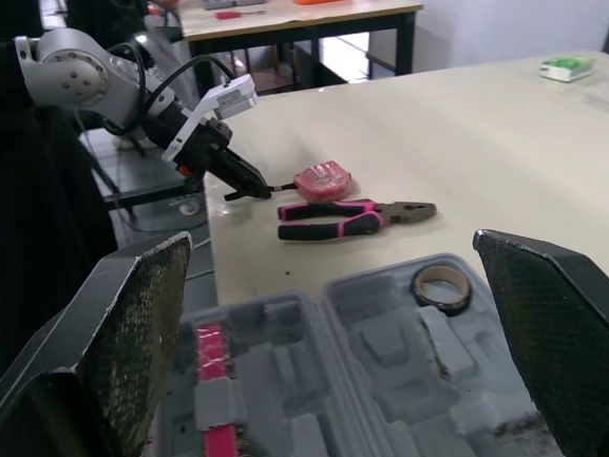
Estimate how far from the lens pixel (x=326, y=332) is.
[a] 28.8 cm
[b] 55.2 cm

a

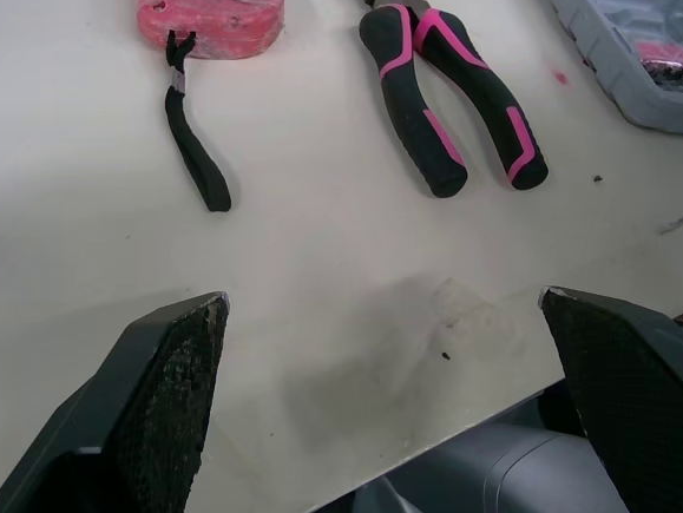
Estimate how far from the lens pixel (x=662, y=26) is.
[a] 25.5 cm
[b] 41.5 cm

a

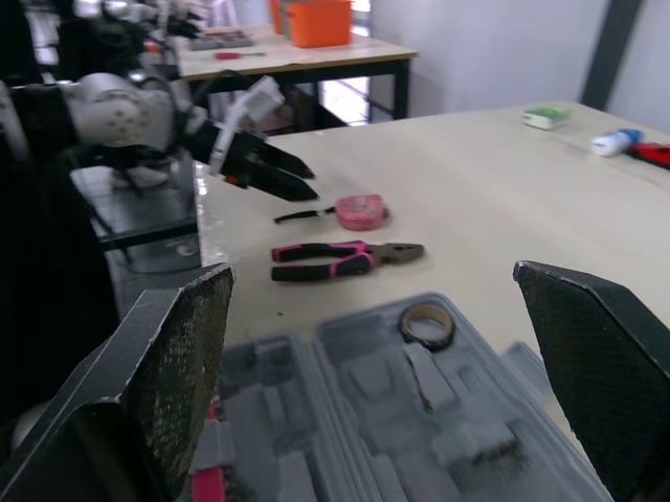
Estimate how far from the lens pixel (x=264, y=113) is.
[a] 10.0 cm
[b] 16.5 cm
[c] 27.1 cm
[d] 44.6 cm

d

